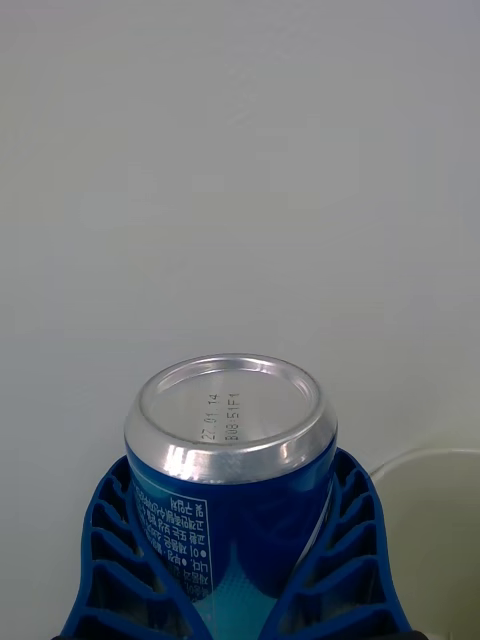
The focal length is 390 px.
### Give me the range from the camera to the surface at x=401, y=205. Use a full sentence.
Relative to the camera, the surface at x=401, y=205 sits at a depth of 26.7 cm.

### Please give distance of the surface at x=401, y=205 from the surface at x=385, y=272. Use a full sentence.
Measured point to point, the surface at x=401, y=205 and the surface at x=385, y=272 are 4.6 cm apart.

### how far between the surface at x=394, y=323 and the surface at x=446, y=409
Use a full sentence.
Measured point to point, the surface at x=394, y=323 and the surface at x=446, y=409 are 10.8 cm apart.

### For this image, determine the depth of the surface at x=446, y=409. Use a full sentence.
The z-distance from the camera to the surface at x=446, y=409 is 33.4 cm.

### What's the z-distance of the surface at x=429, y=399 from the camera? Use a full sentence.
Relative to the camera, the surface at x=429, y=399 sits at a depth of 32.4 cm.

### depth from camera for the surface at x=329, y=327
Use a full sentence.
The photo places the surface at x=329, y=327 at a depth of 26.6 cm.

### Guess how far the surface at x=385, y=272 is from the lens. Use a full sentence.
From where the picture was taken, the surface at x=385, y=272 is about 27.4 cm away.

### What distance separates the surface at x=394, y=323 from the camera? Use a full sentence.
Judging by eye, the surface at x=394, y=323 is 28.8 cm from the camera.

